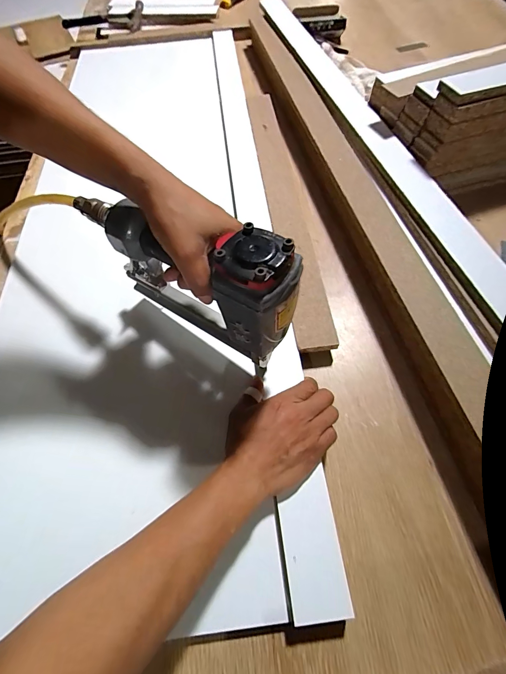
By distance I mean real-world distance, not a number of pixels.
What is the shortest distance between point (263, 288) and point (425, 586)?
30.8 centimetres

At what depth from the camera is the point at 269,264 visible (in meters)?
0.234

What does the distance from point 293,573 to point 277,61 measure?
35.59 inches

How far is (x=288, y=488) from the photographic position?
12.41 inches

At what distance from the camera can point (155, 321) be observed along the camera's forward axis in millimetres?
436

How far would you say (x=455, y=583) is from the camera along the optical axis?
300 millimetres

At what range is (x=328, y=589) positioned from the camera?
0.284 m

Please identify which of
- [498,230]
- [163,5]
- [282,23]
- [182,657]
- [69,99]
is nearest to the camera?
[69,99]

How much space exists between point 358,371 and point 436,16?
1.212 meters

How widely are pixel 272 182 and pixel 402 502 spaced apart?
1.671ft

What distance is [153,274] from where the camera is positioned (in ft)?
1.239

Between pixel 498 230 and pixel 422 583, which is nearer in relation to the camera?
pixel 422 583

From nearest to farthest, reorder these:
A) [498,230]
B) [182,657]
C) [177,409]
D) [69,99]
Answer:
[69,99], [182,657], [177,409], [498,230]

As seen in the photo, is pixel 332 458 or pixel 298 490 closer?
pixel 298 490

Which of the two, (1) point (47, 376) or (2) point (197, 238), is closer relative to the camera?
(2) point (197, 238)

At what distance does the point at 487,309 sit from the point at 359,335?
0.467 ft

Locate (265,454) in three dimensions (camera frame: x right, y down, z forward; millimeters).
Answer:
(12, 110, 308)

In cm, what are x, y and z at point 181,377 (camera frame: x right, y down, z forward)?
(-8.7, 5.0, 40.0)

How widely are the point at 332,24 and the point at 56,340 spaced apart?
99.9 centimetres

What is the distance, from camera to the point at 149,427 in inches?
14.65

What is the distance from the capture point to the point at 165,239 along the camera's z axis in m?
0.259

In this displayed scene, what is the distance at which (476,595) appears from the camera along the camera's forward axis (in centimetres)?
29.6

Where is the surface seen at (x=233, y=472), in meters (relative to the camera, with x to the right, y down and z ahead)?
(-0.017, 0.120, 0.291)
